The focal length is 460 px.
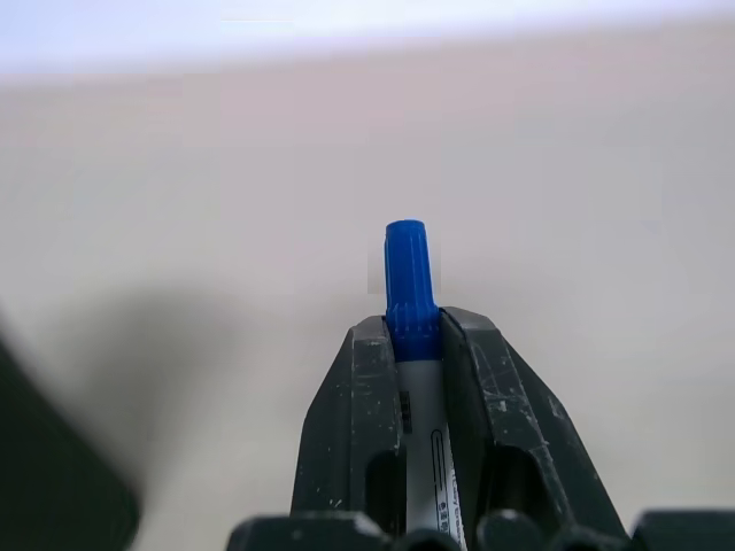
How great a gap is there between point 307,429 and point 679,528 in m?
0.046

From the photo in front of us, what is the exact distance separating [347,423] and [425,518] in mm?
34

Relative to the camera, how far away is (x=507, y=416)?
6.4 cm

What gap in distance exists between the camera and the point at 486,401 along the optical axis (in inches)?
2.58

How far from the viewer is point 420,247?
0.343 ft

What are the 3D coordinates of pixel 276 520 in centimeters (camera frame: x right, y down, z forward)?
(-1.0, 2.8, 5.1)

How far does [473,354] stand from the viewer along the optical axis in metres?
0.075

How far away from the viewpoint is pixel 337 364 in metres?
0.080

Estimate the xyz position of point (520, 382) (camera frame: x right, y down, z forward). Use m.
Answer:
(0.024, 0.016, 0.070)

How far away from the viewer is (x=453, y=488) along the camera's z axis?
0.085m

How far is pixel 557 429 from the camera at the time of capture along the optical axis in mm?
63

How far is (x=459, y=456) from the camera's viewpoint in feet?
0.243

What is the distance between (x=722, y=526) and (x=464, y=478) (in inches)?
1.28

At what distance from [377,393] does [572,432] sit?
28 millimetres

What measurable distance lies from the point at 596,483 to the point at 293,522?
0.039 meters

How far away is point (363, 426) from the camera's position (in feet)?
0.209

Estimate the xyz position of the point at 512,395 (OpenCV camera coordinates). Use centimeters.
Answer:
(2.2, 1.8, 6.7)
